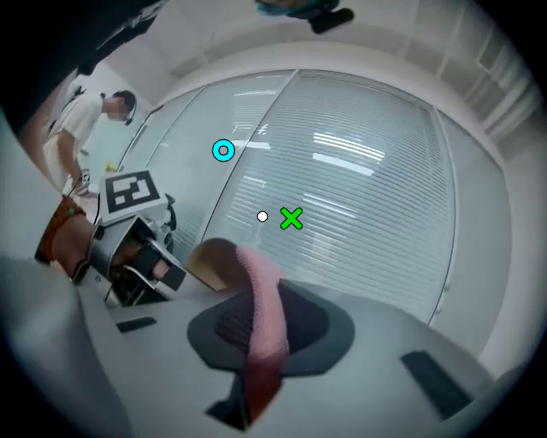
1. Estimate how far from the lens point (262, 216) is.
roughly 0.505 metres
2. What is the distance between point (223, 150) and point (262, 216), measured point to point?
roughly 0.440 metres
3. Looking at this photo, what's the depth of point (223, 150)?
roughly 0.625 metres
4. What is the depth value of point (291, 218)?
roughly 0.478 metres
